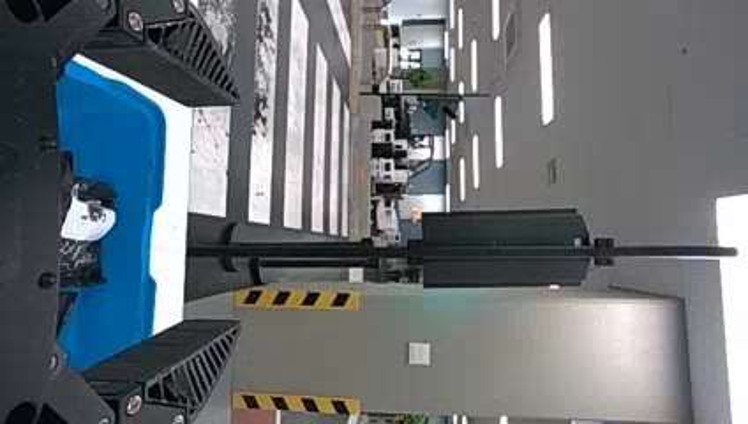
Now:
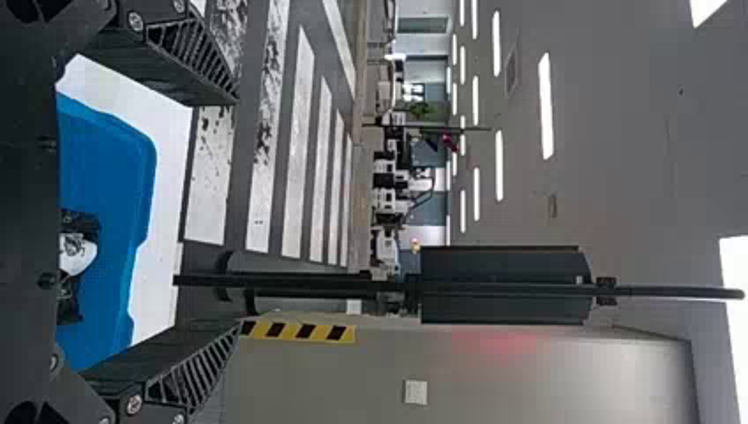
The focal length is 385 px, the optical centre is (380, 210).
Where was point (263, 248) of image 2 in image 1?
[265, 219]
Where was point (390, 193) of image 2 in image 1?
[389, 163]
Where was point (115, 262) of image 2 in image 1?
[133, 228]
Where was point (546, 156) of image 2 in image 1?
[545, 121]
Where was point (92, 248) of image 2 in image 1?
[111, 214]
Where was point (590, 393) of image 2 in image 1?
[586, 350]
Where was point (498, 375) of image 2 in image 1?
[498, 336]
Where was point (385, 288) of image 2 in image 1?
[387, 255]
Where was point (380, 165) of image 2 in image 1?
[378, 134]
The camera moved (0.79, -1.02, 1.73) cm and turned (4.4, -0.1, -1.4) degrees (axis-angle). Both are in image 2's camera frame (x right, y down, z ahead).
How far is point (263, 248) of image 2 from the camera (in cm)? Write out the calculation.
Match in image 1: (265, 219)
Lens distortion: small
Corrected for the turn = (265, 219) rotated by (-4.4, 0.1, 1.4) degrees = (265, 246)
Shift in x = 265 - 263 = 2 px, too small to triangulate
Depth by eye ~ 288.6 cm
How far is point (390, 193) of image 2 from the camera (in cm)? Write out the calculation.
Match in image 1: (389, 163)
Lens distortion: small
Corrected for the turn = (389, 163) rotated by (-4.4, 0.1, 1.4) degrees = (390, 193)
Shift in x = 390 - 390 = 0 px, too small to triangulate
Depth by eye ~ 951.3 cm
